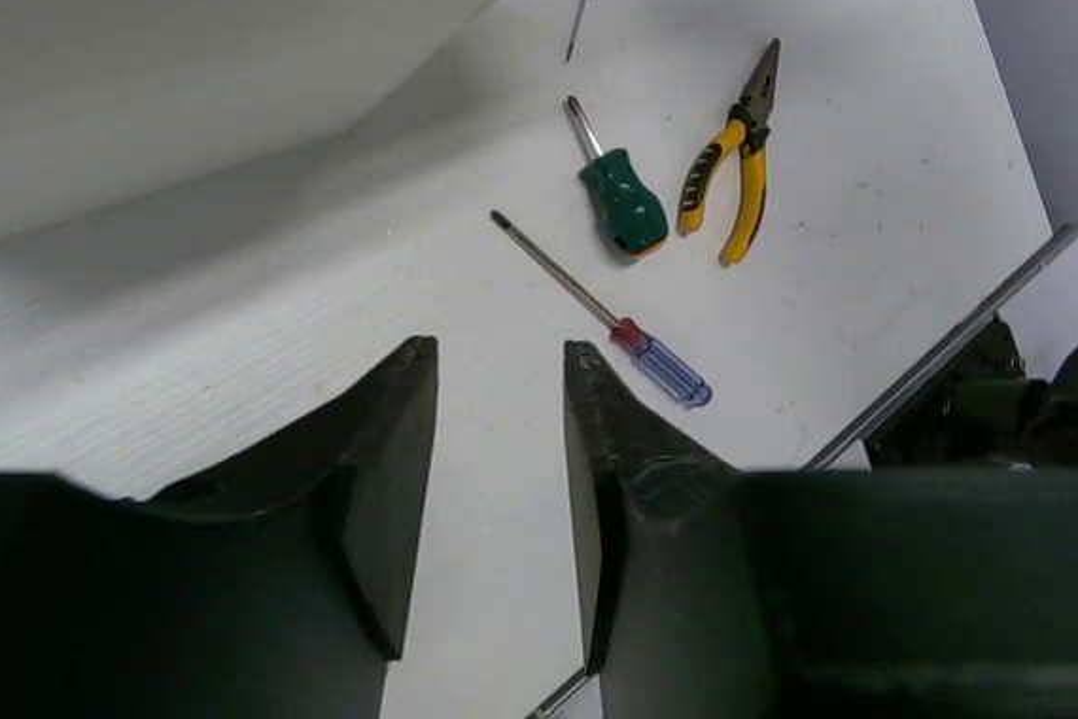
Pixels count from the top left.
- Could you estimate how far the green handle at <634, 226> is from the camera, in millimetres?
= 407
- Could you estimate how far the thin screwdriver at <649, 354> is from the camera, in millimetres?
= 425
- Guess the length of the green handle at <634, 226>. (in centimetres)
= 5.8
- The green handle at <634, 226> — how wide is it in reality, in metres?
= 0.033
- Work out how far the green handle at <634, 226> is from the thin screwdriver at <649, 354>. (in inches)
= 3.0
